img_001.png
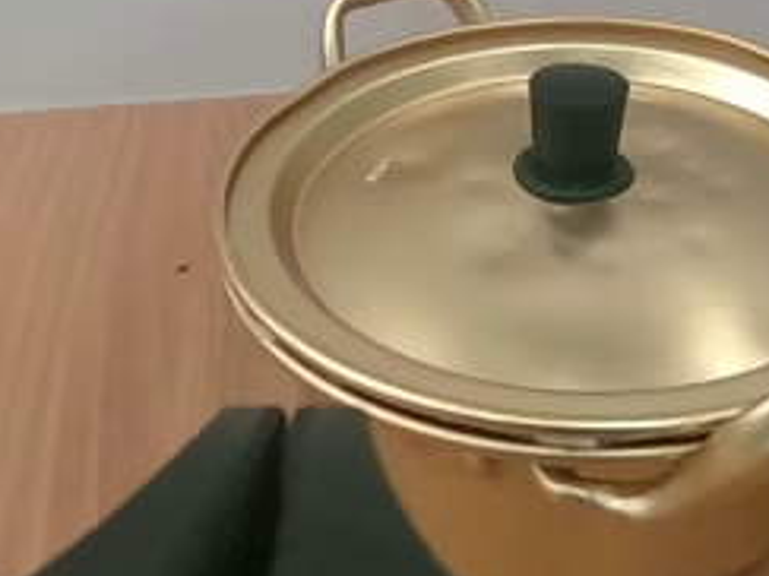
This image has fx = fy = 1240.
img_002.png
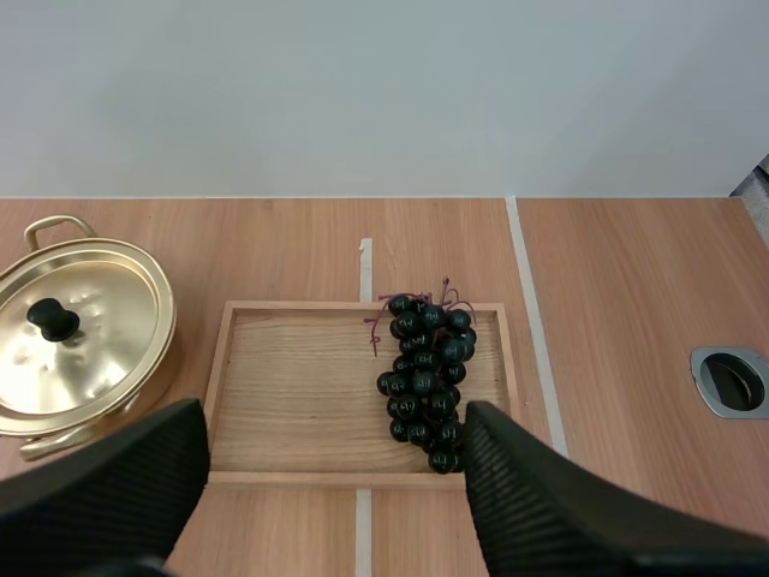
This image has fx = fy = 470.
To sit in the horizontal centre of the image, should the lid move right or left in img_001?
left
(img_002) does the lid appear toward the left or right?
left
